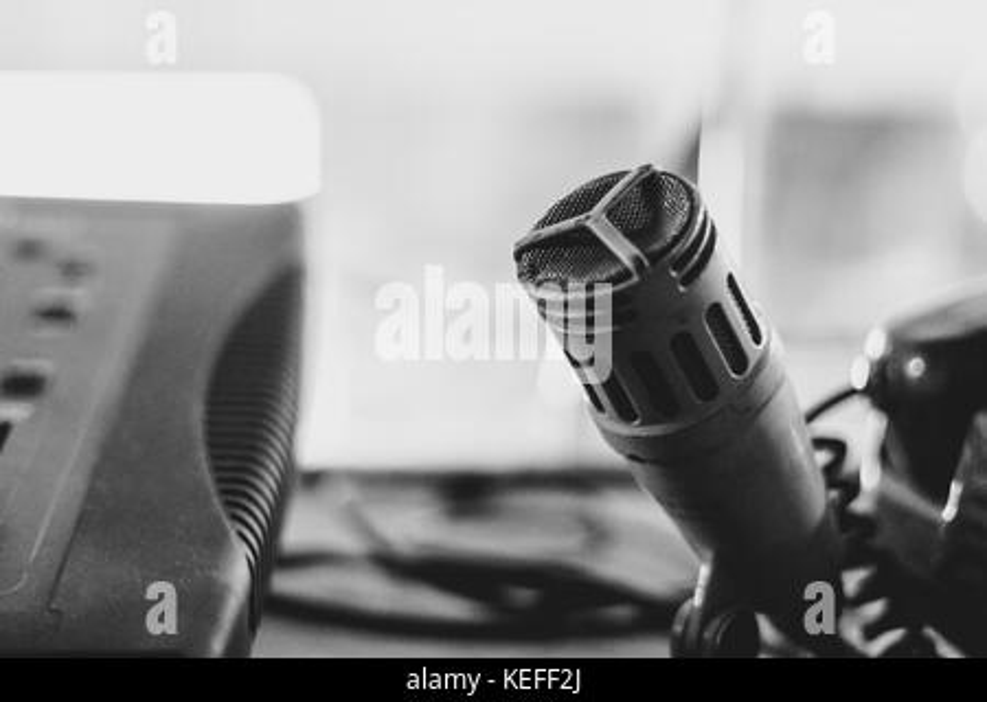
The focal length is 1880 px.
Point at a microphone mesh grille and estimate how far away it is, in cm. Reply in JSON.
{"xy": [626, 213], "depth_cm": 43.2}
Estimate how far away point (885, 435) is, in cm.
53.6
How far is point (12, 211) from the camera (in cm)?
54.9
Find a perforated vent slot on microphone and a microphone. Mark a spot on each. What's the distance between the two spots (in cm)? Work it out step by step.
Perforated vent slot on microphone: pixel (727, 338), depth ≈ 44.7 cm
Microphone: pixel (685, 382), depth ≈ 44.0 cm
Offset across the image ≈ 1.5 cm
Depth offset = 44.7 − 44.0 = 0.7 cm
Straight-line distance = √(offset across the image² + depth offset²) = √(1.5² + 0.7²) = 1.7 cm
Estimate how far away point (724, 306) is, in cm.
44.2
